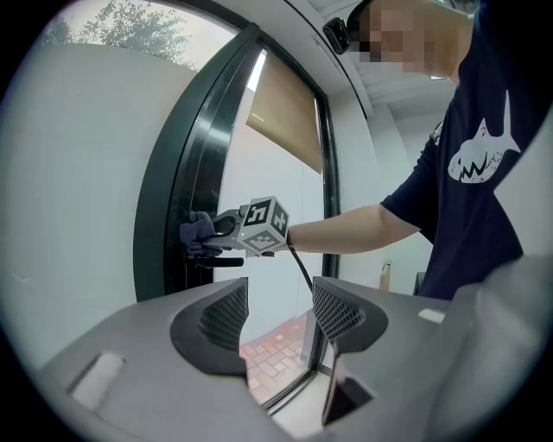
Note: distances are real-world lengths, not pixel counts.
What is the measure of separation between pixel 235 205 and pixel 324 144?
0.877m

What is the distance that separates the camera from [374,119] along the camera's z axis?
109.3cm

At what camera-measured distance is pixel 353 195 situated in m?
0.826

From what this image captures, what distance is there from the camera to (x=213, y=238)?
0.260 metres

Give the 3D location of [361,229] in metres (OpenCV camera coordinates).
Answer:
(0.169, 0.020, 0.235)

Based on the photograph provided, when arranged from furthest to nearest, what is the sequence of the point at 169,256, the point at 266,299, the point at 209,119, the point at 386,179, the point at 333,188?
1. the point at 386,179
2. the point at 333,188
3. the point at 266,299
4. the point at 209,119
5. the point at 169,256

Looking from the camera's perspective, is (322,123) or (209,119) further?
(322,123)

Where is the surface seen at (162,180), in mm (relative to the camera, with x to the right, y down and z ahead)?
(-233, -78, 207)

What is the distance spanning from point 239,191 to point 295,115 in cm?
60.0

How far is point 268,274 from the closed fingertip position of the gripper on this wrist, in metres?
0.398

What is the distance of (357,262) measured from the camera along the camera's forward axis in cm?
73.5

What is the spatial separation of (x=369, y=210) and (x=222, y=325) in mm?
299

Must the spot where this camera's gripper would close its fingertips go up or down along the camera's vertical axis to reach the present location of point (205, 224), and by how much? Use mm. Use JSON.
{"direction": "up", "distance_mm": 44}

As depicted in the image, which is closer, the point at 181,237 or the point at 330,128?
the point at 181,237

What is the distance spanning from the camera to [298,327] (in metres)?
0.623

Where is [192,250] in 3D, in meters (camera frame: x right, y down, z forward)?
(-0.184, 0.068, 0.248)

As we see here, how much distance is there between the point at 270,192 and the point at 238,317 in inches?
18.17

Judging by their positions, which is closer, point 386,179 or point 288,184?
point 288,184

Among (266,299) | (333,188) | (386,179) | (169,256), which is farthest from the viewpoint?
(386,179)

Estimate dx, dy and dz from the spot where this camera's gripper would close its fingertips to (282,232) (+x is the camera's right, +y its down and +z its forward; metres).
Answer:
(0.000, -0.031, 0.112)

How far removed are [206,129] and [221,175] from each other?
0.138 metres

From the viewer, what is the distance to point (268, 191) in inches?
19.63

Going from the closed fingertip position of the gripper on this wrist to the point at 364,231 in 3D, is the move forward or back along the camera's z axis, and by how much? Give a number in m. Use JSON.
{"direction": "forward", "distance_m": 0.123}

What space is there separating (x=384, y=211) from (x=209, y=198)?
41.3 centimetres

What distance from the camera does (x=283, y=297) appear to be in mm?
524

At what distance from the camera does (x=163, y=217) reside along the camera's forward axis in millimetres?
210

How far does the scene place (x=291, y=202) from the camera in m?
0.593
